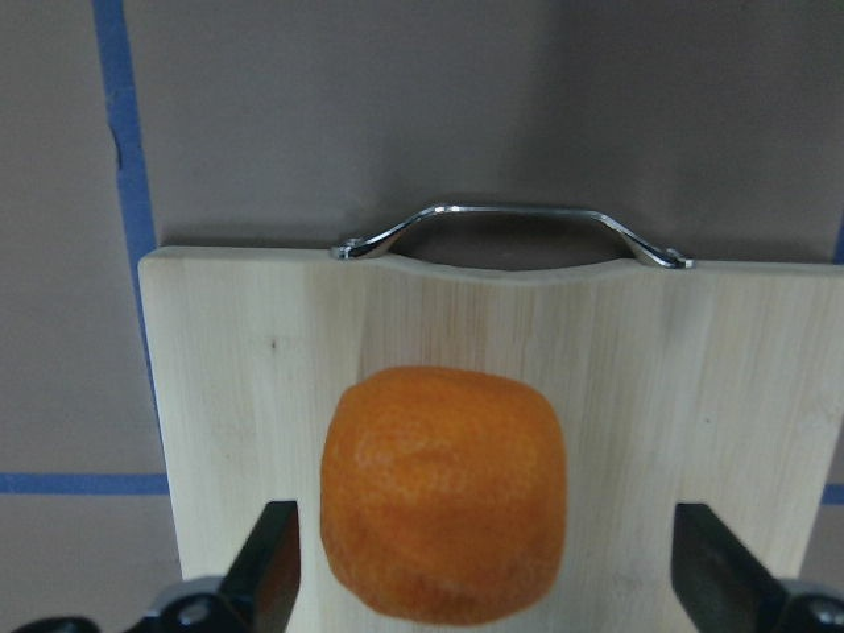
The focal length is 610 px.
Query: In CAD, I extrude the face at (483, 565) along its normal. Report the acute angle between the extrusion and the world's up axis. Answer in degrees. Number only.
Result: 16
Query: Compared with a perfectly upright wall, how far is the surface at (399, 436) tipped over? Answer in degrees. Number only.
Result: 39
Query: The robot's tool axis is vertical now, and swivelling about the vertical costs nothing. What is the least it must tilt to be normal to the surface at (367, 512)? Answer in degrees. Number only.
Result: 27
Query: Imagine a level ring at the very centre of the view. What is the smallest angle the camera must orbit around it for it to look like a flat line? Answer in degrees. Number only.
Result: 70
